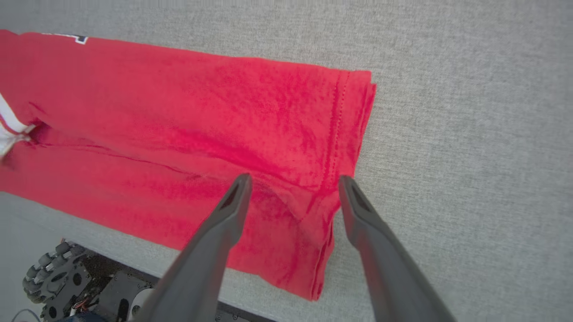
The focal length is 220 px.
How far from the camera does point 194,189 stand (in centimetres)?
16.3

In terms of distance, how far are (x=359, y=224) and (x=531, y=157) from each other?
127 millimetres

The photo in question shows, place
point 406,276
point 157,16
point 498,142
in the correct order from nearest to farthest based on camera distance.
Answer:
1. point 406,276
2. point 498,142
3. point 157,16

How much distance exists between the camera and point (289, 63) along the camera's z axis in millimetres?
138

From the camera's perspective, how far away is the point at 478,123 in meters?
0.13

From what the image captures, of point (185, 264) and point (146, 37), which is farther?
point (146, 37)

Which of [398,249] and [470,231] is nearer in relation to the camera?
[398,249]

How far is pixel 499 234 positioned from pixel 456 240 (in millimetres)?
25

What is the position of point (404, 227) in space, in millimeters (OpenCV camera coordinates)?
(74, 42, 136)

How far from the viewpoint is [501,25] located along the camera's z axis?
12.8cm

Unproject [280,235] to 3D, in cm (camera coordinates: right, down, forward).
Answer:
(-0.3, 5.2, 15.0)

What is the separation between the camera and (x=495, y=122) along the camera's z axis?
0.412 ft

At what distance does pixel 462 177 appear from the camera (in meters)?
0.13

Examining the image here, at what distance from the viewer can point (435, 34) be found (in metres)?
0.13

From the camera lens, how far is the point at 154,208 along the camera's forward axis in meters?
0.17

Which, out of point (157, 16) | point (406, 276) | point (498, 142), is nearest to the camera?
point (406, 276)

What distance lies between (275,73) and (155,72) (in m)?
0.10

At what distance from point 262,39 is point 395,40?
0.291ft

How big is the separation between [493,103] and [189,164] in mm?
199

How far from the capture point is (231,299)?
0.540ft

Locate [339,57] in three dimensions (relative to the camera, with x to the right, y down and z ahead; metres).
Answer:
(0.036, -0.068, 0.144)

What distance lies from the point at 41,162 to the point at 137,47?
146 mm

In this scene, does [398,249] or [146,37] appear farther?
[146,37]
